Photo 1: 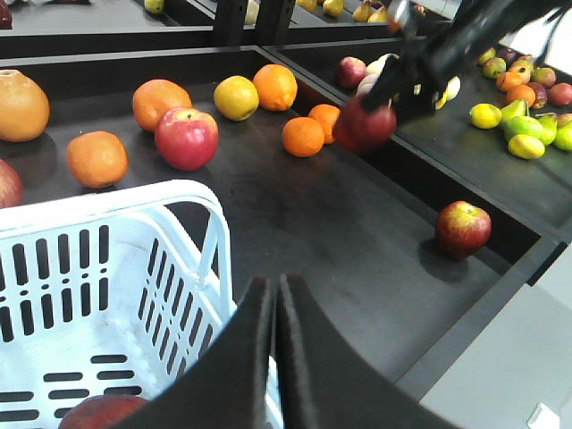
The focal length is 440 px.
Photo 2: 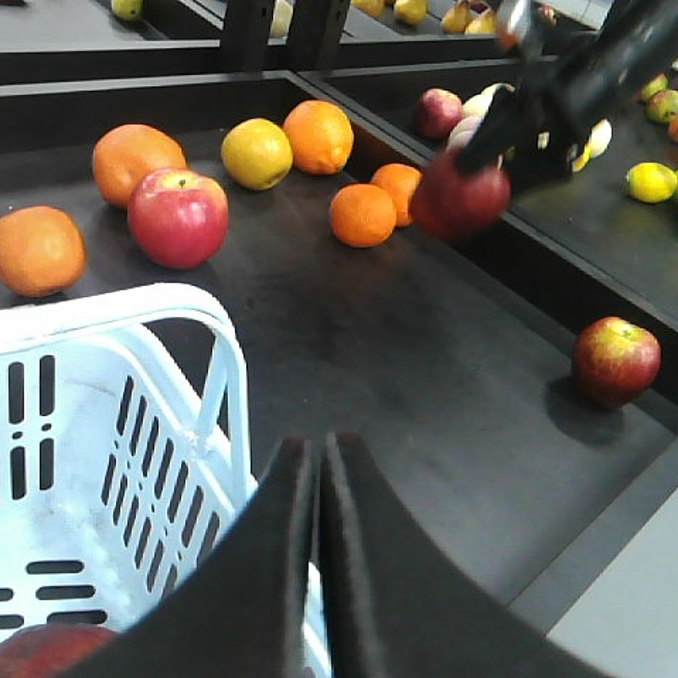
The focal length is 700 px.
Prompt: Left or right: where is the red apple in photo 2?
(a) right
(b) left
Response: (b)

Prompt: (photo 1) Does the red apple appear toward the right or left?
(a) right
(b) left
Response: (b)

